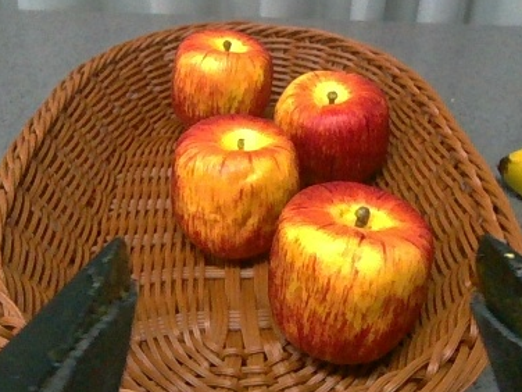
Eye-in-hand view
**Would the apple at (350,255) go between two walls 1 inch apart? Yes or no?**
no

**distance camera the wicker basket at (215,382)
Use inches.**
9.0

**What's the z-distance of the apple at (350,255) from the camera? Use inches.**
8.0

